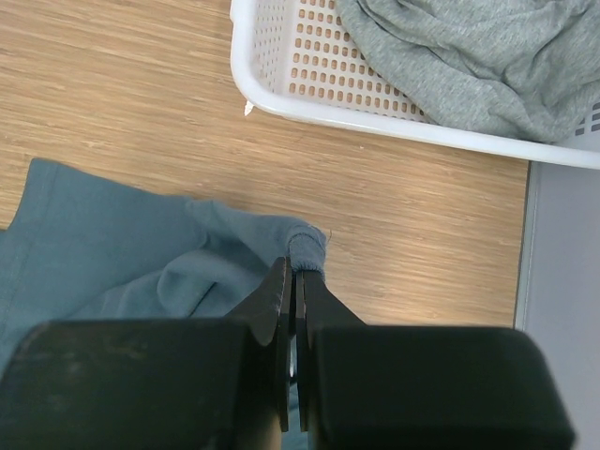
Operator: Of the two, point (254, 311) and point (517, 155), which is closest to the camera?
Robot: point (254, 311)
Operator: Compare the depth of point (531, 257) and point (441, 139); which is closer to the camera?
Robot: point (441, 139)
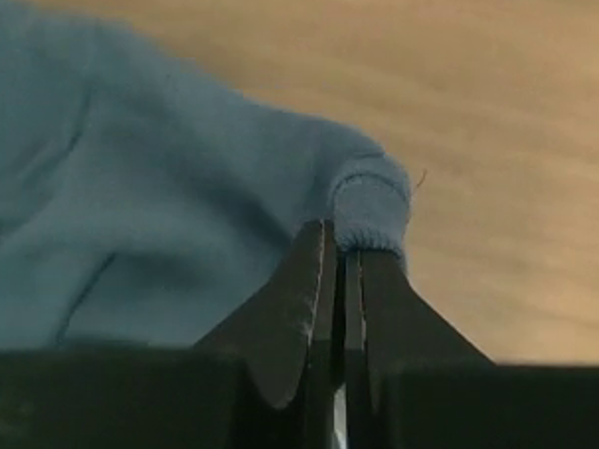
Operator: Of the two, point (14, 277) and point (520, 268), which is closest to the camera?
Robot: point (14, 277)
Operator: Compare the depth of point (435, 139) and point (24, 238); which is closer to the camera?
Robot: point (24, 238)
